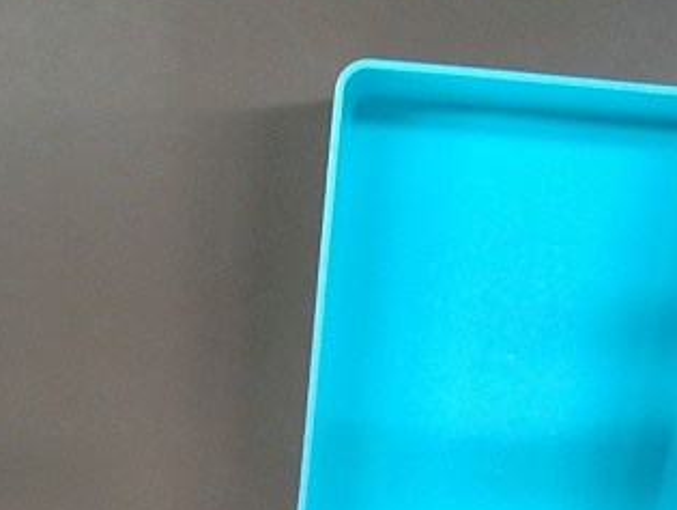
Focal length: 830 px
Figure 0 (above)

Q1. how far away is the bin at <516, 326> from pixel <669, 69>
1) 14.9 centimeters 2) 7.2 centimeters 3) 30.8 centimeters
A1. 1

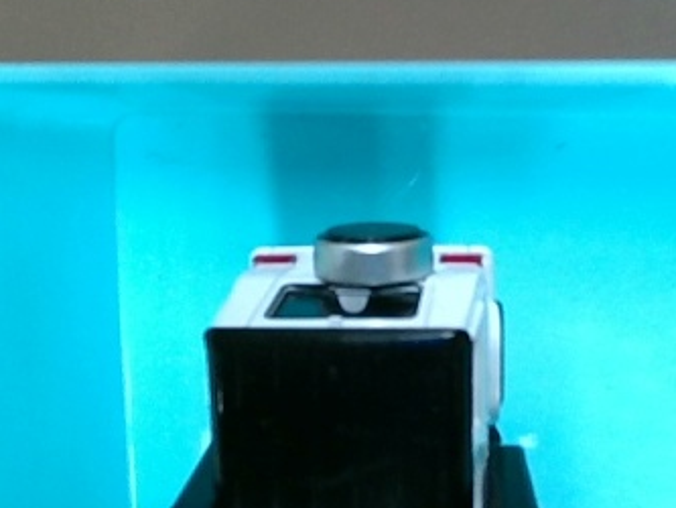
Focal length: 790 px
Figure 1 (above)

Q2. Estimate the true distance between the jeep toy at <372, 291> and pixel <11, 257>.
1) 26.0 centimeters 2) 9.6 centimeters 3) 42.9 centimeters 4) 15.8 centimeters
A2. 4

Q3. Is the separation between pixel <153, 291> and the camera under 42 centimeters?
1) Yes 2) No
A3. 1

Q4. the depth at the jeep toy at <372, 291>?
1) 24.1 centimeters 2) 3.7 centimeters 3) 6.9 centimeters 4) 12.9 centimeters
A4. 4

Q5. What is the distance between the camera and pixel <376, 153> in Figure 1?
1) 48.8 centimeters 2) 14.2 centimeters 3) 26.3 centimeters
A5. 3

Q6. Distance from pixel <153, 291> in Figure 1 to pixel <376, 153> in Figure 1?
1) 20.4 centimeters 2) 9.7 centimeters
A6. 2

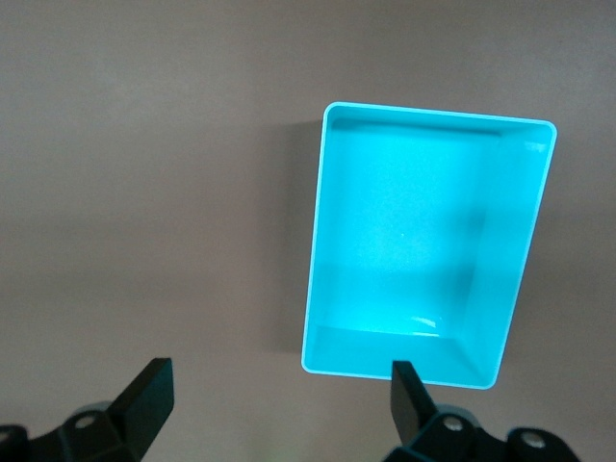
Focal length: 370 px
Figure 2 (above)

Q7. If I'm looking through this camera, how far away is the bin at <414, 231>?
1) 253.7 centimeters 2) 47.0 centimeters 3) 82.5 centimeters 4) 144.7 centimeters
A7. 2

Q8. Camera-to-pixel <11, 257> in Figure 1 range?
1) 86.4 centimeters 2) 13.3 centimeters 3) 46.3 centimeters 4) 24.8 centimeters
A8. 4

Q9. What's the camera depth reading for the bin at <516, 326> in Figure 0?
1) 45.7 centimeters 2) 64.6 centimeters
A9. 1

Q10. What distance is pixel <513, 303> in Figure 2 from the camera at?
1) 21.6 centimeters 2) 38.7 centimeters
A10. 2

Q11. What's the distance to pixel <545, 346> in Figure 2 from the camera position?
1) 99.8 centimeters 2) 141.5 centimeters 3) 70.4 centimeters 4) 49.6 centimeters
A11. 4

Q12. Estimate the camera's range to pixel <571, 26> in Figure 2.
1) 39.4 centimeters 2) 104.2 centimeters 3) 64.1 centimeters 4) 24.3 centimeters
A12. 1

